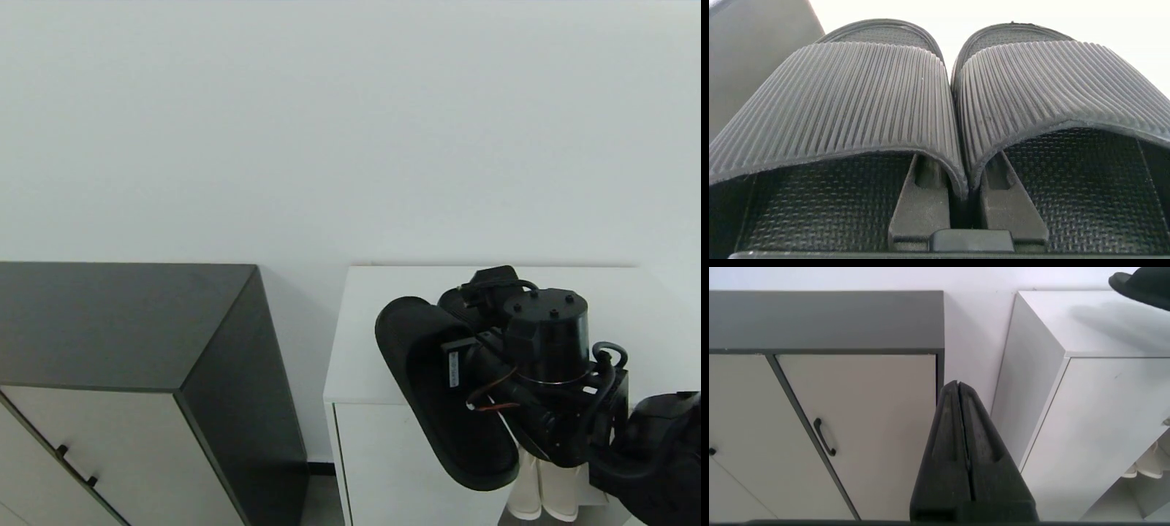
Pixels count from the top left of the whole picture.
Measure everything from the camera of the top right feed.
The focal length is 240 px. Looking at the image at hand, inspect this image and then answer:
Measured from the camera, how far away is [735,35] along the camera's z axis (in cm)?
37.3

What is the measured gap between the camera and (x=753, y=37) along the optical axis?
39.8 centimetres

